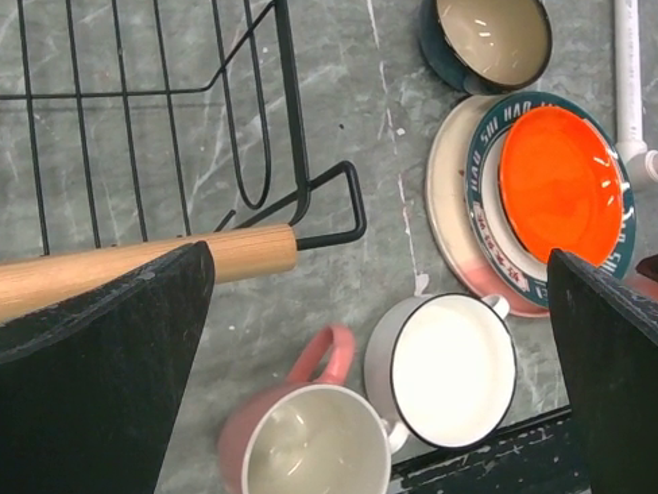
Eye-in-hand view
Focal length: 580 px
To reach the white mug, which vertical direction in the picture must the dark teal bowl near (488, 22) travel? Down.
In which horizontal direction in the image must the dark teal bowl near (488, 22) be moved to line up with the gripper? Left.
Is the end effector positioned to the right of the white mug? No.
